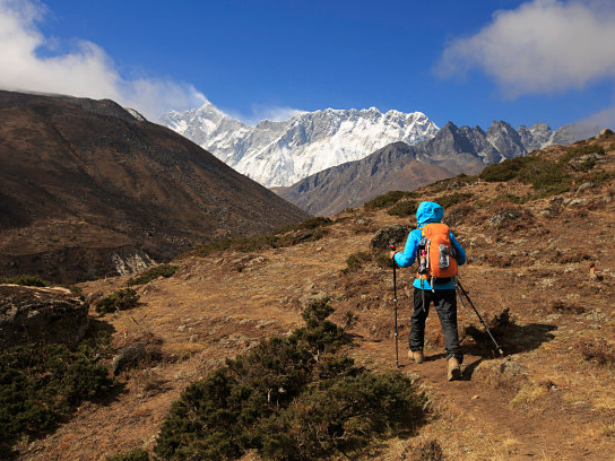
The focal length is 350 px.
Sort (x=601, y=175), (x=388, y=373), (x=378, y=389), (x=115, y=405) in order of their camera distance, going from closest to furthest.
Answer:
(x=378, y=389) < (x=388, y=373) < (x=115, y=405) < (x=601, y=175)

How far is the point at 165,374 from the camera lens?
8.93 metres

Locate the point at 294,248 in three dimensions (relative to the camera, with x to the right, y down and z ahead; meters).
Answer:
(-0.87, 1.21, 23.98)

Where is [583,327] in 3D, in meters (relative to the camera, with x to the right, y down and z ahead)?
(5.78, 2.02, 7.16)

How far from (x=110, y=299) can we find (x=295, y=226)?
1962 centimetres

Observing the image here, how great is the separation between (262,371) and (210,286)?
1282 cm

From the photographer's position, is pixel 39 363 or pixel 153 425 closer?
pixel 153 425

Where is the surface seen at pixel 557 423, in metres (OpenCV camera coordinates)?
(3.22, 2.48, 4.41)

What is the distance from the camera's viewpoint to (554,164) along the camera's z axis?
25320 mm

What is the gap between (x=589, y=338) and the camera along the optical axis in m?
6.50

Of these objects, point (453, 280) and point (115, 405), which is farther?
point (115, 405)

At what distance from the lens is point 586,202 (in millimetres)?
16491

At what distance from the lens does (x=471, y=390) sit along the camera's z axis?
564 centimetres

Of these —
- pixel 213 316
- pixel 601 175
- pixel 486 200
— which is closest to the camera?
pixel 213 316

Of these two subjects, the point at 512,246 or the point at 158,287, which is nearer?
the point at 512,246

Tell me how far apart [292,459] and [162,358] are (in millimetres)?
6265

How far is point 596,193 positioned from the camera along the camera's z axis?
17395mm

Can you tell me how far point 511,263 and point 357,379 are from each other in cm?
987

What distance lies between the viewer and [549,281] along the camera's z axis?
10025mm

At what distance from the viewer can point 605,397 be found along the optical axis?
4.68m

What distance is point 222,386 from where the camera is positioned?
6.57 meters

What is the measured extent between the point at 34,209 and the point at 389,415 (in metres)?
78.1

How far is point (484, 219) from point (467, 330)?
493 inches
